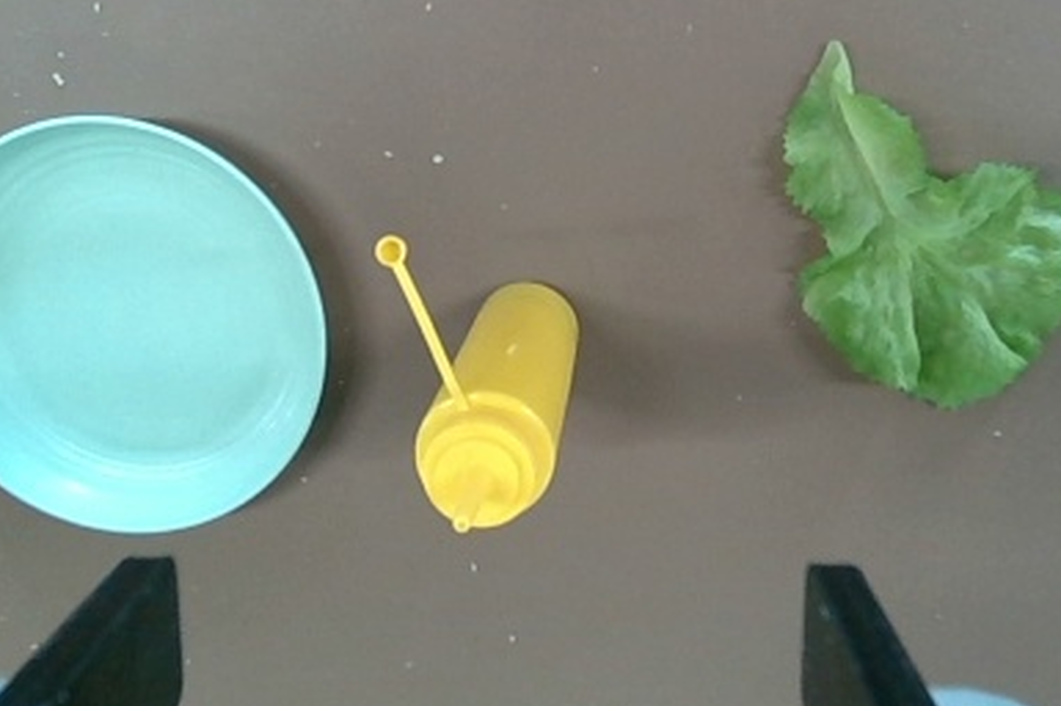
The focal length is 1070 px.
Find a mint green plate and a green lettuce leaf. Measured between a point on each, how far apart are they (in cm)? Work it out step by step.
Mint green plate: pixel (114, 321), depth ≈ 50.2 cm
Green lettuce leaf: pixel (941, 285), depth ≈ 46.8 cm
Offset in the image plane ≈ 37.9 cm
Depth offset = 50.2 − 46.8 = 3.4 cm
Straight-line distance = √(offset in the image plane² + depth offset²) = √(37.9² + 3.4²) = 38.1 cm
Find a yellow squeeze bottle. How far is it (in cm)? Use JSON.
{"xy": [489, 437], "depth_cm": 34.6}
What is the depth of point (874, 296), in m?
0.463
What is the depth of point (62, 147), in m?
0.476
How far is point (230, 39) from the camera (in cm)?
47.8
